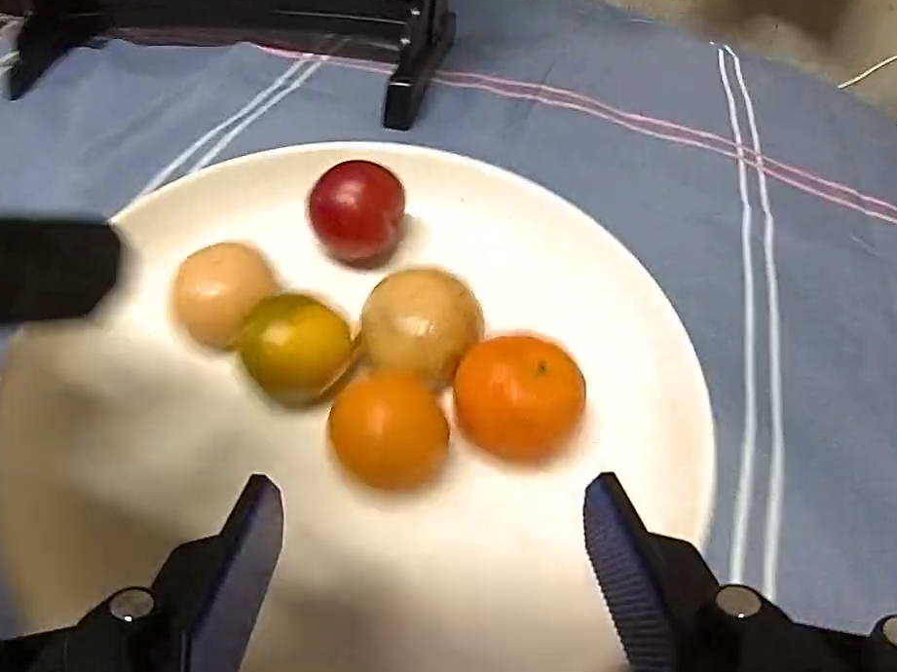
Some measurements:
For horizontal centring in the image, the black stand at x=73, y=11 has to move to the right.
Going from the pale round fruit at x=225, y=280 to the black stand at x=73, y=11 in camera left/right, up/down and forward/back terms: 23.8 cm to the left, 26.1 cm up and 18.4 cm forward.
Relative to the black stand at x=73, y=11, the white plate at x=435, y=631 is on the right in the image.
